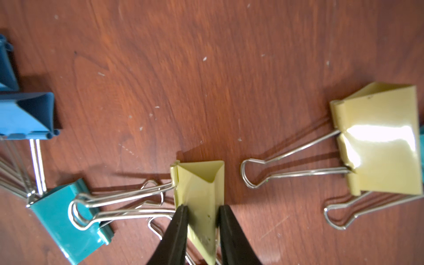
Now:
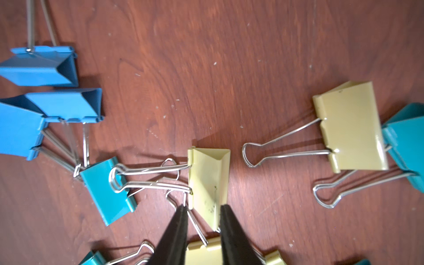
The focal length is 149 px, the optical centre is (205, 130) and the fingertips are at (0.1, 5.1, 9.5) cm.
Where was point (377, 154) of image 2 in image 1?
[414, 176]
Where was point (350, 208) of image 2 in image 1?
[363, 228]
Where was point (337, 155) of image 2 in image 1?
[358, 174]
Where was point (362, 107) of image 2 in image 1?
[397, 117]
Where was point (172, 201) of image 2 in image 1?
[156, 229]
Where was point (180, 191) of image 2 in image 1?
[165, 217]
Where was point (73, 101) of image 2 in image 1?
[10, 113]
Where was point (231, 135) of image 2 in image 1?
[228, 150]
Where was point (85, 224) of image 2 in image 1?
[51, 257]
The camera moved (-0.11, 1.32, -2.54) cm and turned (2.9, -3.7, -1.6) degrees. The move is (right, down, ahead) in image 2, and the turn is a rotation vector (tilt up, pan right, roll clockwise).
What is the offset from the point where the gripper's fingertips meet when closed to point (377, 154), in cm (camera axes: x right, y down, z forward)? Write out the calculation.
In image 1: (414, 176)
Lens distortion: small
Corrected for the turn = (414, 176) rotated by (-2.9, 3.7, 1.6) degrees = (448, 196)
Disparity in x = 448 - 377 = 71 px
Pixels from centre = 448 - 205 = 243 px
Depth = (focal length · move right - pixels from centre · move ahead) / disparity = (149 · (-0.11) - 243 · (-2.54)) / 71 = (-16.39 - (-617.22)) / 71 = 600.83 / 71 = 8.5 cm
Right of the camera = (x - centre x) · depth / focal length = (377 - 205) · 8.5 / 149 = 9.8 cm
Down from the camera = (y - centre y) · depth / focal length = (154 - 130) · 8.5 / 149 = 1.4 cm
From the fingertips = (right, down, depth) - fingertips = (9.8, 1.4, 8.5) - (0.1, 5.1, 9.5) = (9.7, -3.7, -1.0) cm
Between the fingers? no
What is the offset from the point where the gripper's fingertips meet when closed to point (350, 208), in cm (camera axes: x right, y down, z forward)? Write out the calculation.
In image 1: (363, 228)
Lens distortion: small
Corrected for the turn = (363, 228) rotated by (-2.9, 3.7, 1.6) degrees = (389, 253)
Disparity in y = 253 - 208 = 45 px
Pixels from centre = 253 - 130 = 123 px
Depth = (focal length · move down - pixels from centre · move ahead) / disparity = (149 · 1.32 - 123 · (-2.54)) / 45 = (196.68 - (-312.42)) / 45 = 509.1 / 45 = 11.3 cm
Right of the camera ≈ 11.0 cm
Down from the camera ≈ 5.5 cm
From the fingertips = (right, down, depth) - fingertips = (11.0, 5.5, 11.3) - (0.1, 5.1, 9.5) = (10.9, 0.4, 1.8) cm
Between the fingers? no
